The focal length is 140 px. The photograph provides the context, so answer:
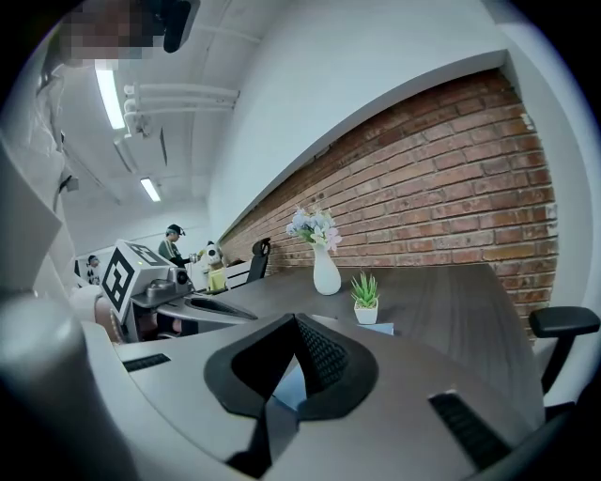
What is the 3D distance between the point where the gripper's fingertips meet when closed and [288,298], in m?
0.50

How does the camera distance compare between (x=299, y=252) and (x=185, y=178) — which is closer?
(x=299, y=252)

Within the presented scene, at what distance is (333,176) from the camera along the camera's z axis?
73.8 centimetres

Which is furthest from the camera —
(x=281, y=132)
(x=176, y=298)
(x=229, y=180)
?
(x=229, y=180)

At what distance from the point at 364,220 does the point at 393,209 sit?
15.2 cm

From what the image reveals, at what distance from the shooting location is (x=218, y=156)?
2119 mm

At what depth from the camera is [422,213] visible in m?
0.45

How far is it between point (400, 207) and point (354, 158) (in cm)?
32.9

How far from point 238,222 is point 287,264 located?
134.9cm

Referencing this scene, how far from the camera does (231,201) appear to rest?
1877 mm

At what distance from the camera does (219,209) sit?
2.66 m

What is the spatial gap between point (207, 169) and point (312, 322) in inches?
162.41

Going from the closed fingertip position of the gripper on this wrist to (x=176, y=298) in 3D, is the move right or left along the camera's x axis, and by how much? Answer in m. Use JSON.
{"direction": "left", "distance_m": 0.136}

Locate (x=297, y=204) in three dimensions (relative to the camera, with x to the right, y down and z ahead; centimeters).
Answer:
(-0.3, -29.5, 102.6)

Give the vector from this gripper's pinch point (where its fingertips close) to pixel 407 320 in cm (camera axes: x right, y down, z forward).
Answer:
(25.7, 12.2, 14.7)

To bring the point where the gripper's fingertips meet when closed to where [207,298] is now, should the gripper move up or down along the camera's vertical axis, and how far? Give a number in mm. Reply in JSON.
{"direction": "down", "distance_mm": 21}

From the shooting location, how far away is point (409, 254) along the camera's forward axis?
520 mm

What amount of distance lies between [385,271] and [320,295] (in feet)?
1.01

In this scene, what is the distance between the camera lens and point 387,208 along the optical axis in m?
0.56

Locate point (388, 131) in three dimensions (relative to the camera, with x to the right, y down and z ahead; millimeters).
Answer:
(394, -492, 457)

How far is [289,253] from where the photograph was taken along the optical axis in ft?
4.06

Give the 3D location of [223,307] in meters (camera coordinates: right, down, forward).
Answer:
(-0.098, 0.083, 0.165)

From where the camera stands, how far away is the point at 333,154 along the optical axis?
699mm

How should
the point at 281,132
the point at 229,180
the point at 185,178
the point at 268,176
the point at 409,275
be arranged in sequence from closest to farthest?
1. the point at 409,275
2. the point at 281,132
3. the point at 268,176
4. the point at 229,180
5. the point at 185,178

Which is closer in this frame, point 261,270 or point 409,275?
point 409,275

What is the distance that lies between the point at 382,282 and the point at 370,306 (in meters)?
0.24

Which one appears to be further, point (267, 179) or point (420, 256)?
point (267, 179)
